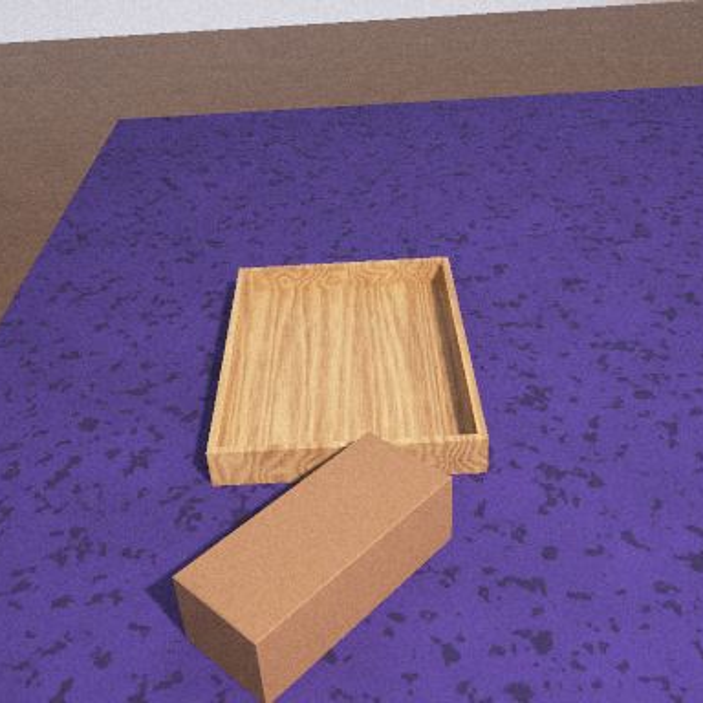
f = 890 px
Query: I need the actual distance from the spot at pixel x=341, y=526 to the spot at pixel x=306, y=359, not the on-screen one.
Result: 0.203 meters.
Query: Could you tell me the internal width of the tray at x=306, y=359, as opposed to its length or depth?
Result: 0.148 meters.
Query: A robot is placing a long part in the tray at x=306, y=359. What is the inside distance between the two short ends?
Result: 0.205 meters.
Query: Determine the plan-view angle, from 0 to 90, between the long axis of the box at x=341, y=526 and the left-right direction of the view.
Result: 47°.
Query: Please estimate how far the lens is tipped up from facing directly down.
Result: 56°.
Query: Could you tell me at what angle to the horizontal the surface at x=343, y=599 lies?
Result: 90°.
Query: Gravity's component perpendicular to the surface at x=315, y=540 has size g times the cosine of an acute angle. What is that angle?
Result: 0°.
